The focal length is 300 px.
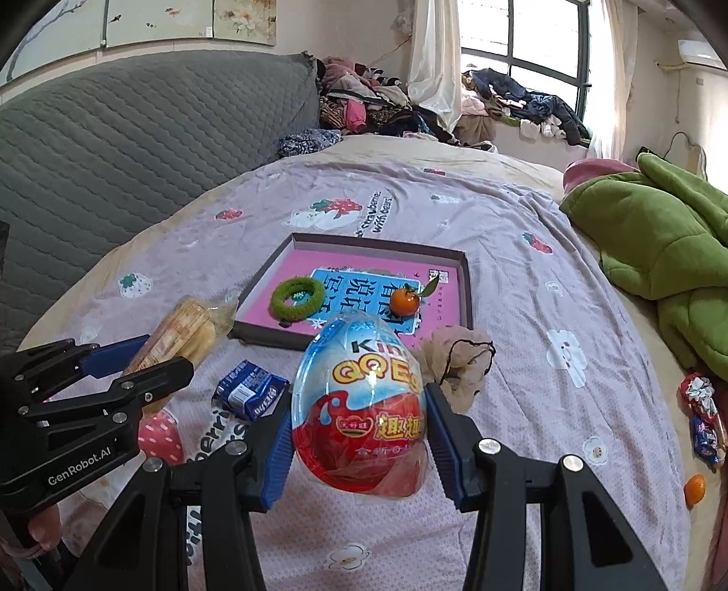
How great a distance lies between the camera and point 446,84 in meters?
1.85

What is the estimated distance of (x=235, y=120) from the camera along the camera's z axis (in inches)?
36.98

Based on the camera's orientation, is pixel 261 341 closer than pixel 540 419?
No

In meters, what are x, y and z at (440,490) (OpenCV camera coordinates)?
(0.066, 0.166, 0.204)

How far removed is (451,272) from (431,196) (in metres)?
0.33

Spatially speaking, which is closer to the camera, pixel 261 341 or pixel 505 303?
pixel 261 341

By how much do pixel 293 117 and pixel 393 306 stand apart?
4.513 ft

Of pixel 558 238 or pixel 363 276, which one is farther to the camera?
pixel 558 238

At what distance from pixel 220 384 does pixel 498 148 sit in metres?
2.81

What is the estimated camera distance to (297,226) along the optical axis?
1.896 feet

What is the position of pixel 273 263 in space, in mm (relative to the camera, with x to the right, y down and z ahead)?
(-145, -53, 454)

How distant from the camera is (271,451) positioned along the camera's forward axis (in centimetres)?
7.5

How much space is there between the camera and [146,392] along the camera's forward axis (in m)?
0.11

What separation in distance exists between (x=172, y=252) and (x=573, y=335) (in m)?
0.74

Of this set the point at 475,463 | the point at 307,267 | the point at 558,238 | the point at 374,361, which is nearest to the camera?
the point at 475,463

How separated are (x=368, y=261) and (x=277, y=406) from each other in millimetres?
396

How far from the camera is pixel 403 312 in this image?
1.217 ft

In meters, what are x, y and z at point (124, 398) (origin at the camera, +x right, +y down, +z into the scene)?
(-0.108, 0.044, 0.093)

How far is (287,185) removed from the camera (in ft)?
2.51

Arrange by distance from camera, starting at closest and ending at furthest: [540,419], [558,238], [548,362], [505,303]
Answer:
1. [540,419]
2. [548,362]
3. [505,303]
4. [558,238]

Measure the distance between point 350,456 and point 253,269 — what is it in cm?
43.6

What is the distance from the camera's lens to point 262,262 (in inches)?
19.06

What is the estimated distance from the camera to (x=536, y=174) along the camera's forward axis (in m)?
1.09
